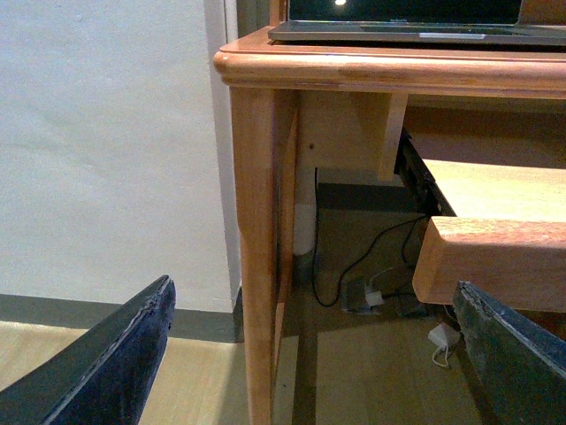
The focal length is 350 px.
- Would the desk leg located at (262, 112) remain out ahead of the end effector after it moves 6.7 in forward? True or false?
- true
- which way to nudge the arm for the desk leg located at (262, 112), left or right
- left
